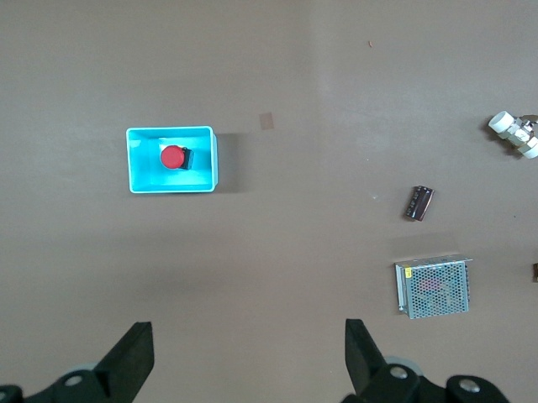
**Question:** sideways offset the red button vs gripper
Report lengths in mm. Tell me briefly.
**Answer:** Just about 151 mm left.

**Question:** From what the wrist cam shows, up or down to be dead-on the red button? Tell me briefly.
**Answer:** Shift up, then it points at the red button.

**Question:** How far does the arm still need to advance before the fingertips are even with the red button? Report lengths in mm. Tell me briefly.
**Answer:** Approximately 375 mm.

